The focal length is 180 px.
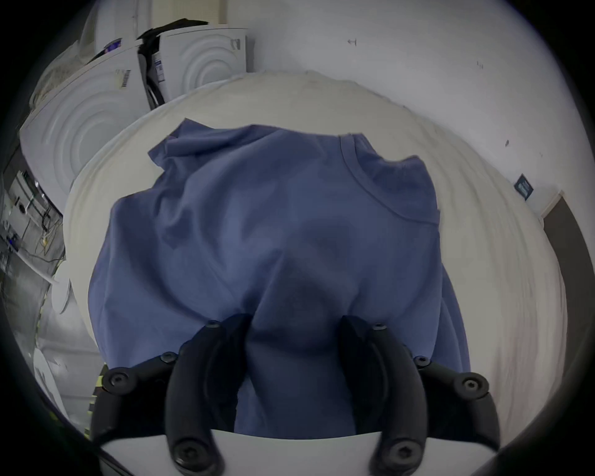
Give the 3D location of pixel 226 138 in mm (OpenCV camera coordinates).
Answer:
(-94, -132, 197)

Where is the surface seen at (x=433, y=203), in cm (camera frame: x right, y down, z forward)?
(17.1, -4.5, 17.8)

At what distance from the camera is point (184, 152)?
0.617 ft

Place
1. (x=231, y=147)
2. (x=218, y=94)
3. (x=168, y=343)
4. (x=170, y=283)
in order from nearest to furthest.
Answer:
(x=168, y=343), (x=170, y=283), (x=231, y=147), (x=218, y=94)

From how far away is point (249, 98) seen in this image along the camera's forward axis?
1.039ft

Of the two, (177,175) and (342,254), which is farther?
(177,175)

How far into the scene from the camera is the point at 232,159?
14.6 centimetres

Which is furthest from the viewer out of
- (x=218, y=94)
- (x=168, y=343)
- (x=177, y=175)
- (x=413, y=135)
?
(x=218, y=94)

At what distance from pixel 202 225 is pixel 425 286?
0.21 metres

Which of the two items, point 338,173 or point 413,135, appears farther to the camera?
point 413,135

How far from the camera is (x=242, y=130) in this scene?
0.668ft

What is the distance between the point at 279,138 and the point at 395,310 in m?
0.20

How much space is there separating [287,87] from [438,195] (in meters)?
0.50

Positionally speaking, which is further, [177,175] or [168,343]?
[177,175]

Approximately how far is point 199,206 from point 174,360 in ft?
0.38

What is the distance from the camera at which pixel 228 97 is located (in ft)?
1.07

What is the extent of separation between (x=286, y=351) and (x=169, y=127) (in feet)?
1.34

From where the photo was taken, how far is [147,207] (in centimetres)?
14.3

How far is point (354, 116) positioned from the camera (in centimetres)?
29.6

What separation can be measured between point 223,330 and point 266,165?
14.3 cm

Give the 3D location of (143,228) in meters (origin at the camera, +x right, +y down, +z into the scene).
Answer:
(-0.157, -0.010, 0.134)

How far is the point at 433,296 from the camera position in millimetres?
133

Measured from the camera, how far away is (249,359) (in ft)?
0.31
